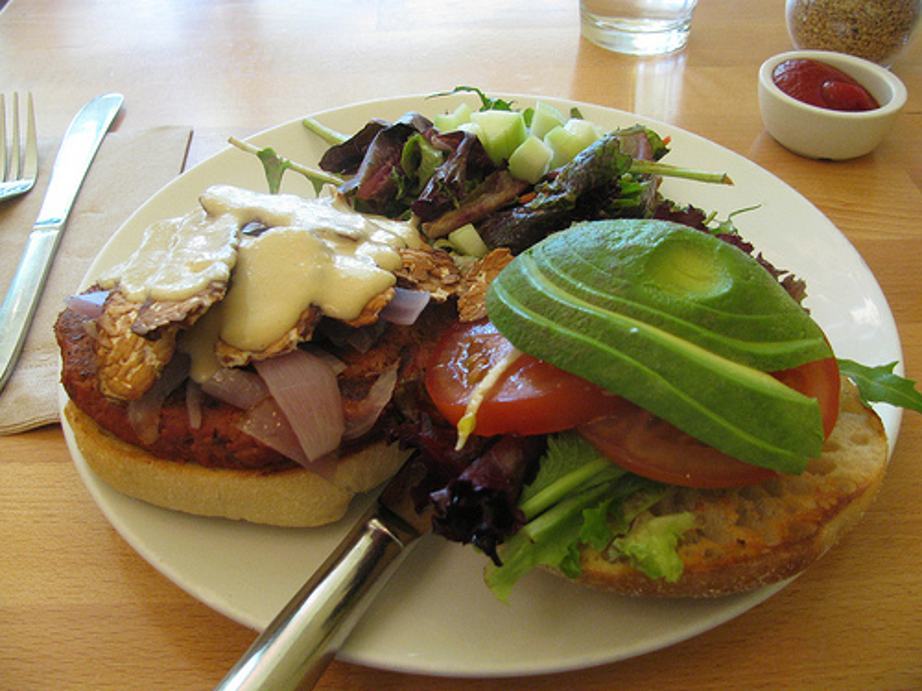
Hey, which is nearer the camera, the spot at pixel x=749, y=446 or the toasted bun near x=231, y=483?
the spot at pixel x=749, y=446
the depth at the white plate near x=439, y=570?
approx. 10.0 in
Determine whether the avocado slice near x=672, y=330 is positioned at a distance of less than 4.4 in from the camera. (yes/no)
no
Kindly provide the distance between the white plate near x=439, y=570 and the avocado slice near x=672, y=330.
approx. 4.2 in
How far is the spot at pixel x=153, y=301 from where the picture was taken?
approx. 9.9 in
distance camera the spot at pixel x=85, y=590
approx. 10.3 in
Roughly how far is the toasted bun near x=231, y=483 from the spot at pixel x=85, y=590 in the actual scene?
approx. 2.3 in
